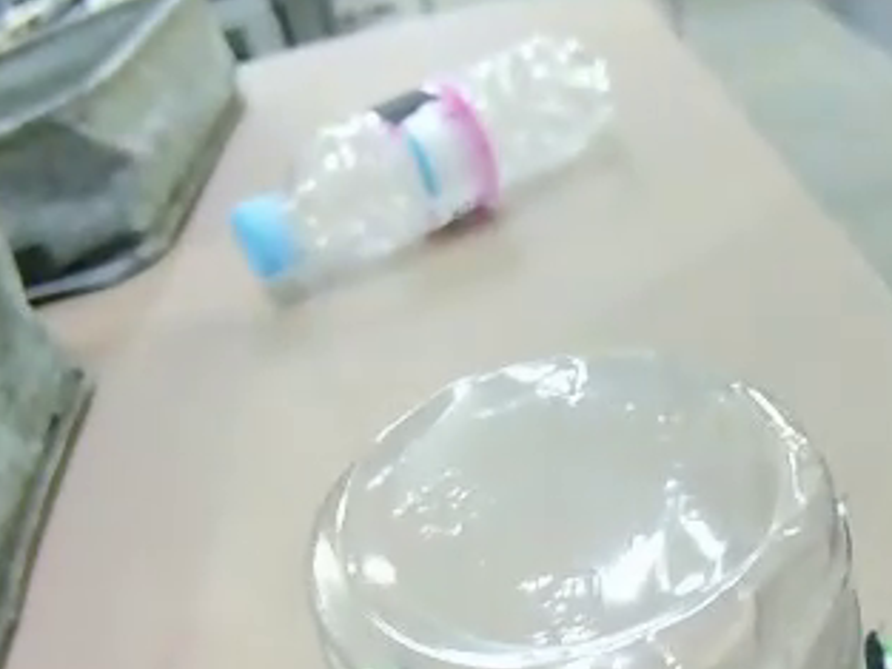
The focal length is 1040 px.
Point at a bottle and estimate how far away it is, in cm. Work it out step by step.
Position in the image: (431, 157)
Edges: (396, 99), (453, 221)
Apparent size = sqrt((453 - 396)^2 + (221 - 99)^2) = 135 px
Physical size ≈ 5.4 cm
Depth = focal length * physical size / apparent size = 1040 * 5.4 / 135 = 41.6 cm
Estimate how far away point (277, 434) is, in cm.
32.1
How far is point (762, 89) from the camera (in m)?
2.95
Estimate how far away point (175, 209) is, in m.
0.47
